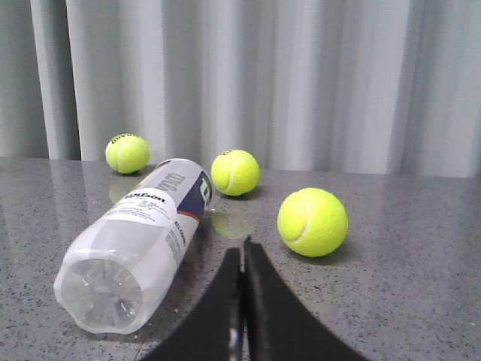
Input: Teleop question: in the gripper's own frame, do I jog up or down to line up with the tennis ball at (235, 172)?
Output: down
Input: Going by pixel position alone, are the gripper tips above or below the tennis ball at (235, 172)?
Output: Below
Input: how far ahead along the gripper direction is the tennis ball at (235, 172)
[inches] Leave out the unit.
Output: 14.2
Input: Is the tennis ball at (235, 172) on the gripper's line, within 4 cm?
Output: No
